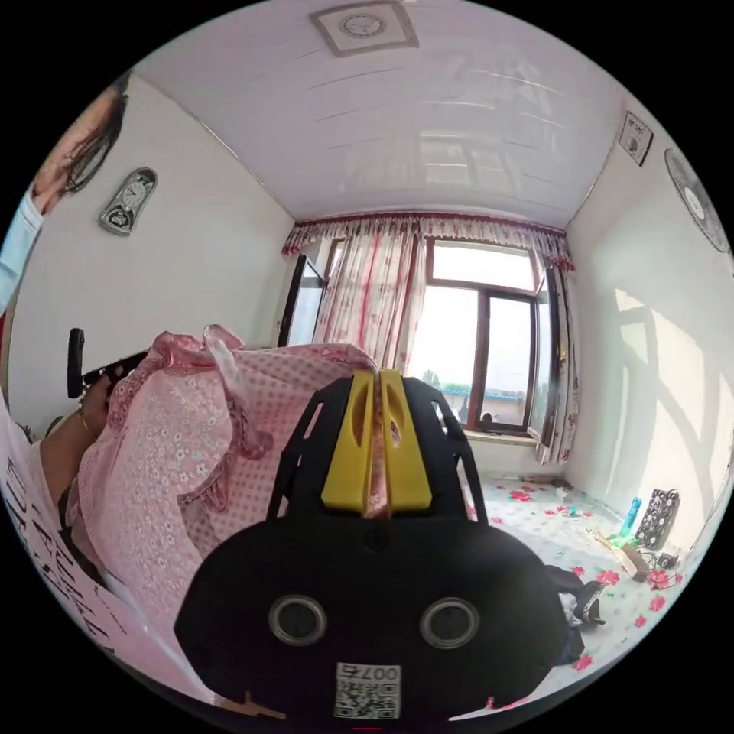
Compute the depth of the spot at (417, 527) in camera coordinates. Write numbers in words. five centimetres
